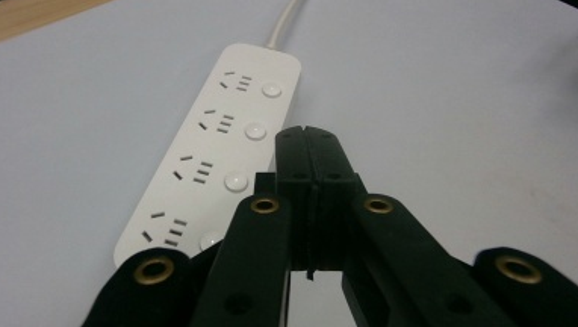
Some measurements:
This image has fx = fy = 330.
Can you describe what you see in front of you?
A white power strip with four visible sets of sockets, each with a round button beside it, lies on a pale, plain surface, with its cord running off toward the top of the view. My dark gripper, which has brass-coloured rings at its joints, reaches in from the bottom and covers part of the strip's near end. A bit of light wood-coloured surface shows in the top left corner.
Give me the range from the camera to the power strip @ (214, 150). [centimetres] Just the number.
22.3
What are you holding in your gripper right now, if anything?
Nothing that I can see; the jaws look closed.
